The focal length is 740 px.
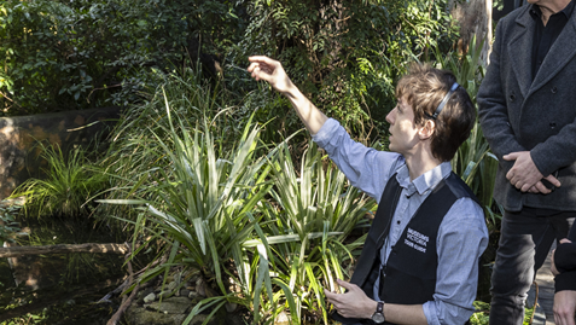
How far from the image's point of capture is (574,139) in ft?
8.71

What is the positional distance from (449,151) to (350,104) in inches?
116

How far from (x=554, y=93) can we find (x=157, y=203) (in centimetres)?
304

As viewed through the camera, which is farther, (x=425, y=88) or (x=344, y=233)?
(x=344, y=233)

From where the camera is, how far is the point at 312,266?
14.4 ft

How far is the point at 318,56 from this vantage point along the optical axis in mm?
5364

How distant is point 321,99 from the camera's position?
5.32 meters

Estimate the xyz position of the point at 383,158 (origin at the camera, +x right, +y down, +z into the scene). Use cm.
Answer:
(34, -1, 262)

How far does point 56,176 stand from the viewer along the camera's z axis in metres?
7.59

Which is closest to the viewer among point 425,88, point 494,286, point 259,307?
point 425,88

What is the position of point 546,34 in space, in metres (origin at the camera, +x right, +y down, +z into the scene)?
(1.05, -0.52, 2.89)

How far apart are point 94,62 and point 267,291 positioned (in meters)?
5.93

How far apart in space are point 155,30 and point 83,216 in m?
2.08

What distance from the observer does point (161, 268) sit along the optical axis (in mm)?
4525

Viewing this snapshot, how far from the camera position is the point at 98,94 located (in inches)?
373

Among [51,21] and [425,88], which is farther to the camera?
[51,21]

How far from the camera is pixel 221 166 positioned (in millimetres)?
4723

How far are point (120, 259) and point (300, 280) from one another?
2.35 meters

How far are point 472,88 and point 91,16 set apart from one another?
4.53 metres

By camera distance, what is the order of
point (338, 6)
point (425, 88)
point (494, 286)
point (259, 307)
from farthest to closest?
point (338, 6)
point (259, 307)
point (494, 286)
point (425, 88)

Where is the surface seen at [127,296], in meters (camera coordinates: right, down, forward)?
(-0.99, 0.84, 4.82)

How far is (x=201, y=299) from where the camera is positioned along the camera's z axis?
4.83 metres

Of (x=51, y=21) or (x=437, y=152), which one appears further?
(x=51, y=21)
